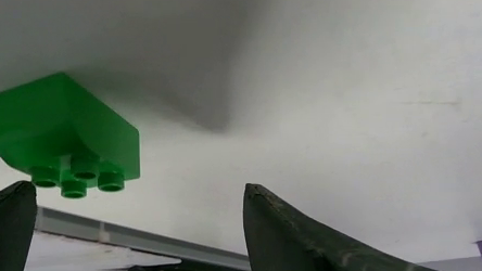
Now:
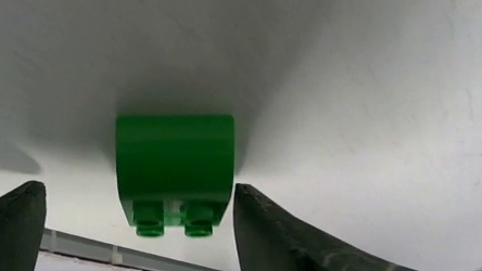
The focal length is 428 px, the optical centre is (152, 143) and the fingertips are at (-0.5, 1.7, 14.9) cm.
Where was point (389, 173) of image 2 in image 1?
[340, 128]
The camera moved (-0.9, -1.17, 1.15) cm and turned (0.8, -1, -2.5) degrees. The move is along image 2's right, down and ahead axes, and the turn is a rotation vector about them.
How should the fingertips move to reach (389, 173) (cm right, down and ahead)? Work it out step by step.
In image 1: (340, 128)
Lens distortion: small
With the camera's turn undone = (340, 128) rotated by (-0.8, 1, 2.5) degrees = (349, 142)
Parallax in x = 349 - 389 = -40 px
Pixels from centre = 349 - 152 = 197 px
Depth = (focal length · move right - pixels from centre · move ahead) / parallax = (428 · (-0.9) - 197 · 1.15) / (-40) = (-385.2 - 226.55) / (-40) = -611.75 / (-40) = 15.3 cm
Right of the camera = (x - centre x) · depth / focal length = (389 - 152) · 15.3 / 428 = 8.5 cm
Down from the camera = (y - centre y) · depth / focal length = (173 - 143) · 15.3 / 428 = 1.1 cm
Offset = (right, down, depth) - fingertips = (8.5, 1.1, 15.3) - (-0.5, 1.7, 14.9) = (9.0, -0.6, 0.4) cm
Is that point where the fingertips would close? no
